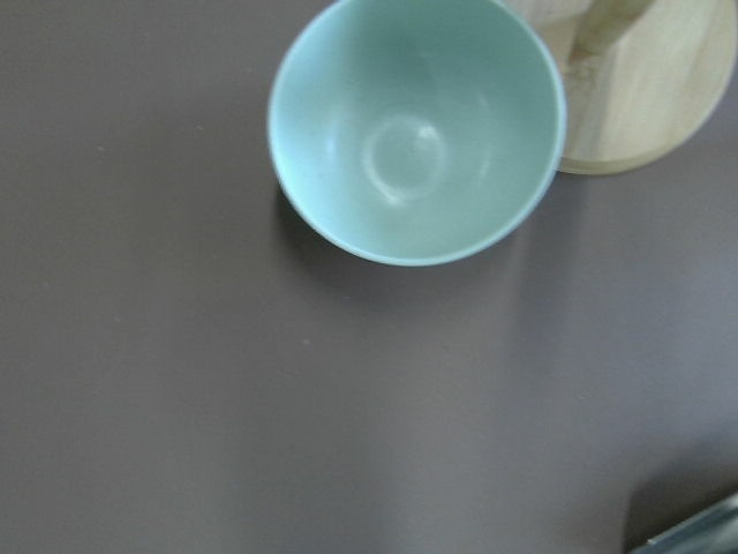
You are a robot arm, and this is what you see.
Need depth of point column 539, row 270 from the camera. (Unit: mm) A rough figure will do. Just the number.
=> 295
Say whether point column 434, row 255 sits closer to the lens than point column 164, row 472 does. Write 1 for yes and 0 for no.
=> 1
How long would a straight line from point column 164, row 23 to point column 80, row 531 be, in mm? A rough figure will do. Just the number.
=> 296
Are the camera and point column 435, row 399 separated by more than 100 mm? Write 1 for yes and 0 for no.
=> 1
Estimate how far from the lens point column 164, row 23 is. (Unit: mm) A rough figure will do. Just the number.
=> 308
